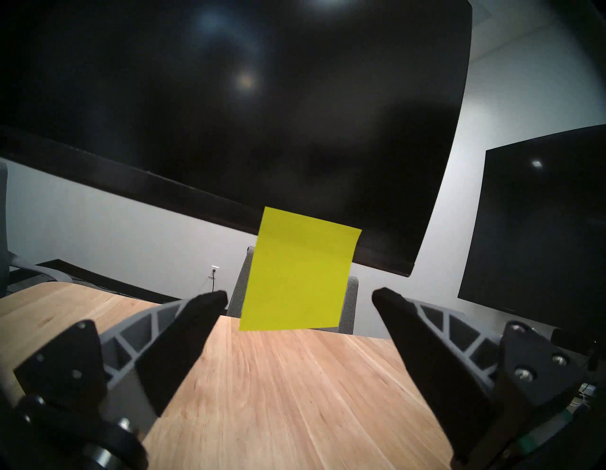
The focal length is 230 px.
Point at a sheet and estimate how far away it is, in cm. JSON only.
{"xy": [300, 271], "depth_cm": 14.9}
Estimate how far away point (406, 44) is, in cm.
15.6
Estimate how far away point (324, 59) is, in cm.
12.7
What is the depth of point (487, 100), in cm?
148.3
